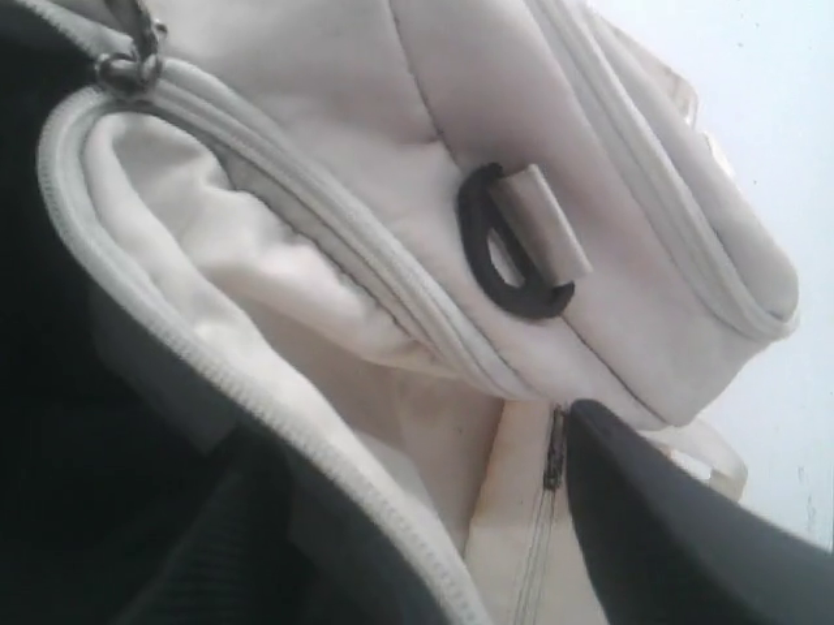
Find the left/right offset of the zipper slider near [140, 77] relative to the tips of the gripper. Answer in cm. 6.2 to the left
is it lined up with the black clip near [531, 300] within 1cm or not No.
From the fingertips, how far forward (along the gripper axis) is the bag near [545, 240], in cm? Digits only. 7.9
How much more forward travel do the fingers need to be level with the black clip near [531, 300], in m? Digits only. 0.074
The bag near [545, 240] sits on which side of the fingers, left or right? right
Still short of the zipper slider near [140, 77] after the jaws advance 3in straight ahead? No.
